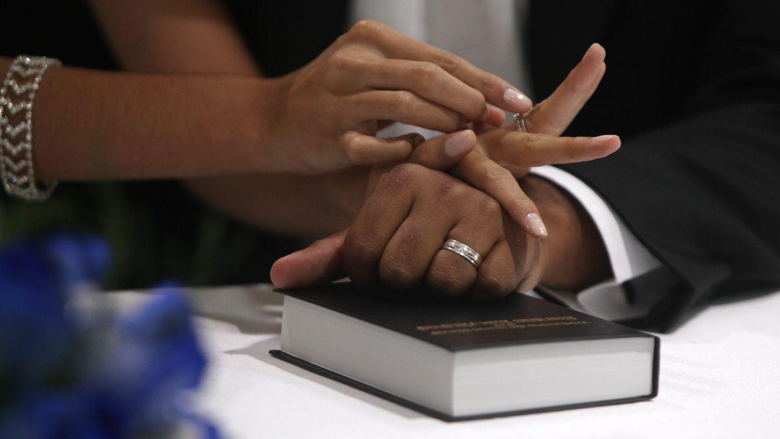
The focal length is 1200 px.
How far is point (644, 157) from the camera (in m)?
0.75
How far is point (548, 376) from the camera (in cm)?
50.7
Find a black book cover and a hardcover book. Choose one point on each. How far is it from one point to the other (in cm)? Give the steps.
Black book cover: pixel (464, 330), depth ~ 50.8 cm
Hardcover book: pixel (467, 352), depth ~ 48.9 cm
Difference across the image ~ 0.7 cm
Depth difference = 50.8 - 48.9 = 1.9 cm
Total distance = sqrt(difference across the image**2 + depth difference**2) = sqrt(0.7**2 + 1.9**2) = 2.0 cm
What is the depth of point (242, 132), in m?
0.74
